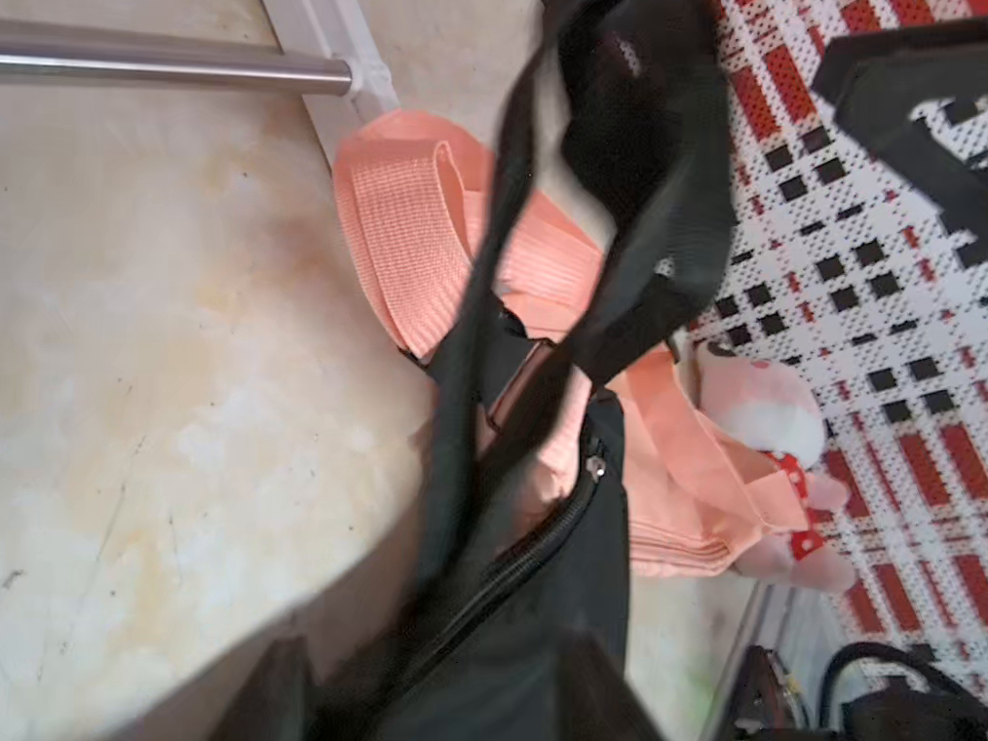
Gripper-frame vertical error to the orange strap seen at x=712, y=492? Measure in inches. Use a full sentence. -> For the arm to point straight at the orange strap seen at x=712, y=492, its up/down shift in the gripper's frame is 7.7 in down.
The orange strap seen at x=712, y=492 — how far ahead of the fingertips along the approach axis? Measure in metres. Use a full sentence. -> Along the gripper's pointing direction, the orange strap seen at x=712, y=492 lies ahead of the fingertips by 0.248 m.
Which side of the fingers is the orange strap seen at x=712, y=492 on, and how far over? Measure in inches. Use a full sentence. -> The left-right offset of the orange strap seen at x=712, y=492 with respect to the end effector is 6.9 in right.
